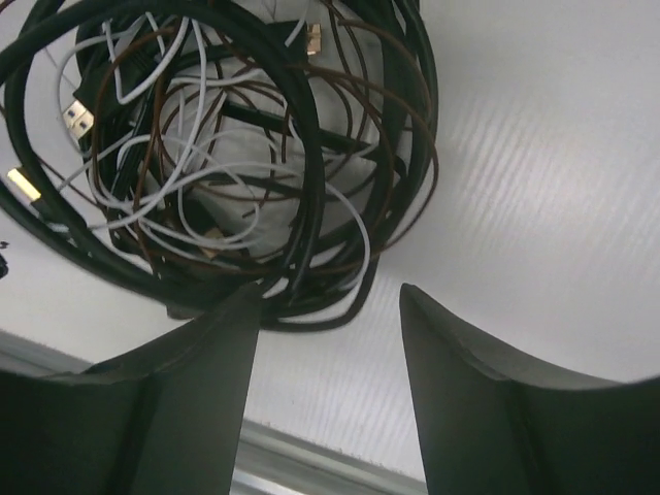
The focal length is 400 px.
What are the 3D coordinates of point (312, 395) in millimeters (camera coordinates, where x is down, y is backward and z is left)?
(86, -233, 13)

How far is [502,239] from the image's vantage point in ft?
0.643

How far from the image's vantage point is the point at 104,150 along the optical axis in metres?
0.189

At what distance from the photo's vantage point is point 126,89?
7.15 inches

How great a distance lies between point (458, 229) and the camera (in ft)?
0.649

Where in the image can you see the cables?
[206,155]

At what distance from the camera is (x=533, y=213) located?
19.1 centimetres

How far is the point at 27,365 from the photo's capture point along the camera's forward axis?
0.856 ft

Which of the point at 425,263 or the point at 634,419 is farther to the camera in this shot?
the point at 425,263

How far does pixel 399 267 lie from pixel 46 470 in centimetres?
17.4

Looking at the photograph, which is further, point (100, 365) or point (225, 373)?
point (225, 373)

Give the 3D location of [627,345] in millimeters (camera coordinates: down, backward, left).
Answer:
(50, -200, -145)

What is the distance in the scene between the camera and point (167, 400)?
69 millimetres

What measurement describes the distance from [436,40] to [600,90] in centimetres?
7.4

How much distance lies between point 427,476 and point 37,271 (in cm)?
24.8

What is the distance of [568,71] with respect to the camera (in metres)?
0.177

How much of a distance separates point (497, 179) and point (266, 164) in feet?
0.361
